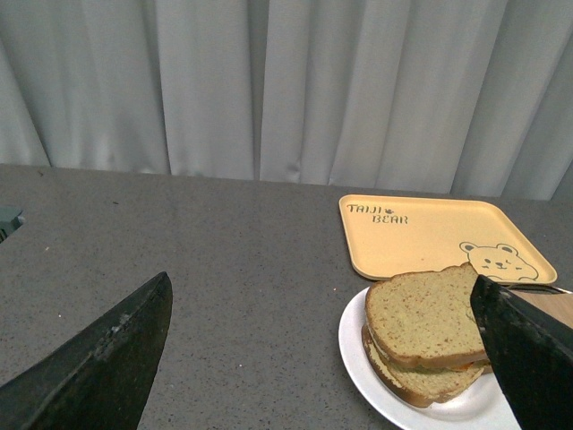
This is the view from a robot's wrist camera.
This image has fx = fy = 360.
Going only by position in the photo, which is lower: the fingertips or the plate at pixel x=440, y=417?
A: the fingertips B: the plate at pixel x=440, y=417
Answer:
B
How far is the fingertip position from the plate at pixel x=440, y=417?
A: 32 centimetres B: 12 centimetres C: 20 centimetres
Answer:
A
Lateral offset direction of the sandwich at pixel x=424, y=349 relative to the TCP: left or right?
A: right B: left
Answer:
A
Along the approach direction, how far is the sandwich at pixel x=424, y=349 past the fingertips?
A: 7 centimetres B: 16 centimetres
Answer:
B
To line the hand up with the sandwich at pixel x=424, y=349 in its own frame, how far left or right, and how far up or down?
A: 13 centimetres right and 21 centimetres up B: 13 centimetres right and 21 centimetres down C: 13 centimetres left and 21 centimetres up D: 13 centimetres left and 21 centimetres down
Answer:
B
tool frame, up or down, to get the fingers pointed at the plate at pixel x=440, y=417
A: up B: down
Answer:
B
